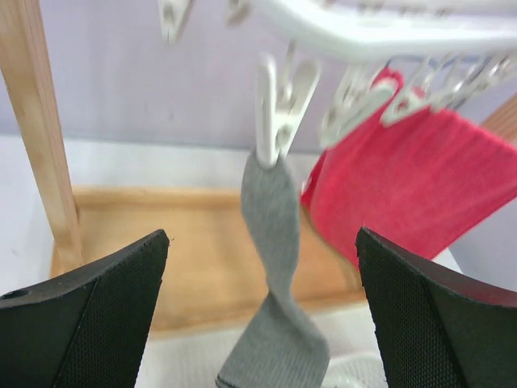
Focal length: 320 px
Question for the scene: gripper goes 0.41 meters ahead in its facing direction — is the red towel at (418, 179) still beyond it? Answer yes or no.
no
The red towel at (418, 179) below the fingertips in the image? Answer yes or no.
no
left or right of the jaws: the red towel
right
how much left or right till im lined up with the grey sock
right by 0.016 meters
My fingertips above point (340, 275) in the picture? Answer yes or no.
yes
